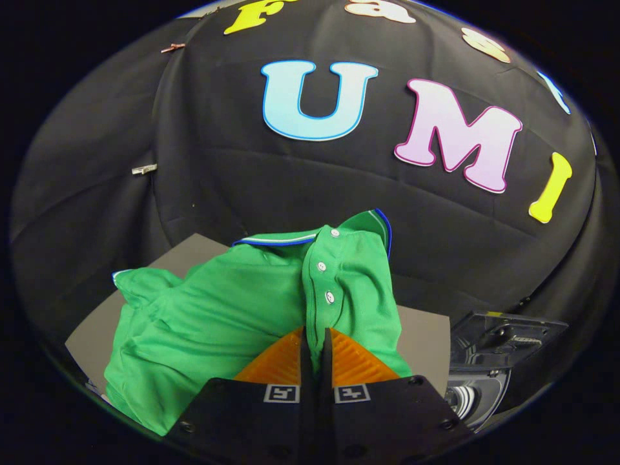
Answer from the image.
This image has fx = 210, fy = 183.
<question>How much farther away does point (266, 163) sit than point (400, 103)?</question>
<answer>Approximately 8.7 in.</answer>
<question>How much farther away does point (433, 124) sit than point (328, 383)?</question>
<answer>Approximately 14.4 in.</answer>
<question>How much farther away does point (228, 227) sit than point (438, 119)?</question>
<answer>Approximately 17.4 in.</answer>
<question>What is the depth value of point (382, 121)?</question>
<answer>Approximately 19.1 in.</answer>
